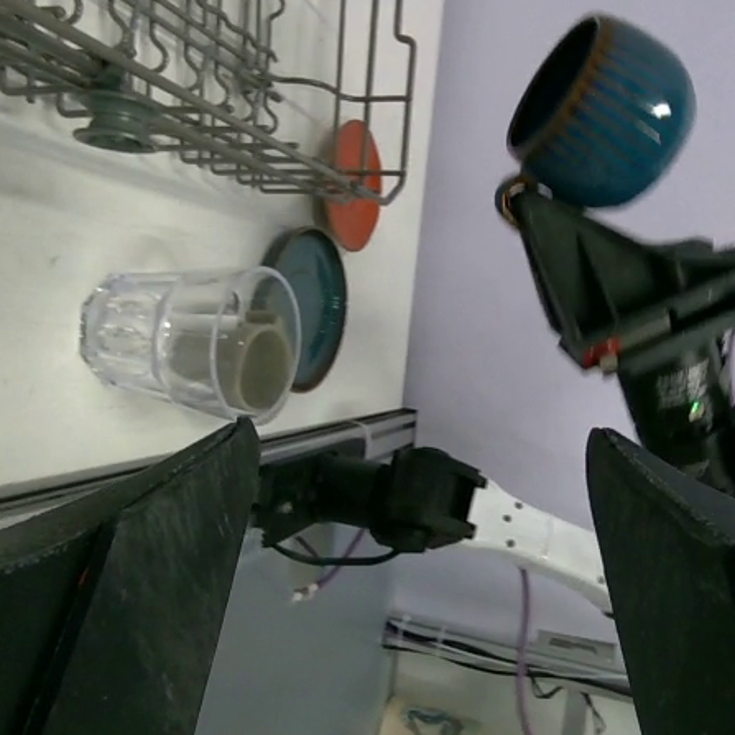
Q: If the robot shifts sideways to the camera's right, does it go toward or away from the rack @ (231, 68)?
A: away from
Q: Is the right half of the image free of the blue mug?
A: no
Q: To reach the blue mug from the image centre, should the gripper move away from or towards the image's right edge?
A: towards
Q: Swinging the camera left or right: which one points it more away from the rack @ (231, 68)?
A: right
